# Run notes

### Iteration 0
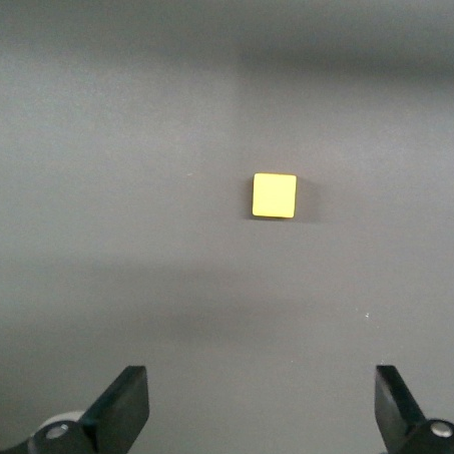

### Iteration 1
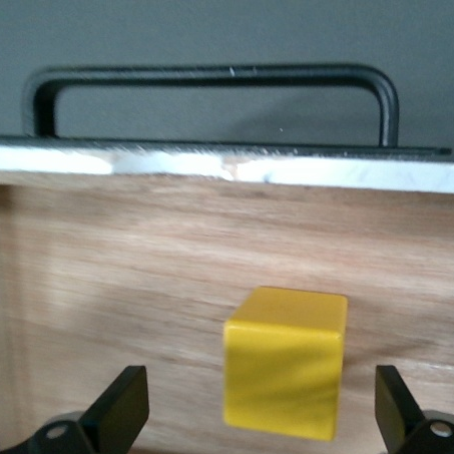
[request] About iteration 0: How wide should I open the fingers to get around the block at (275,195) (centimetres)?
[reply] The real-world width of the block at (275,195) is close to 5.5 centimetres.
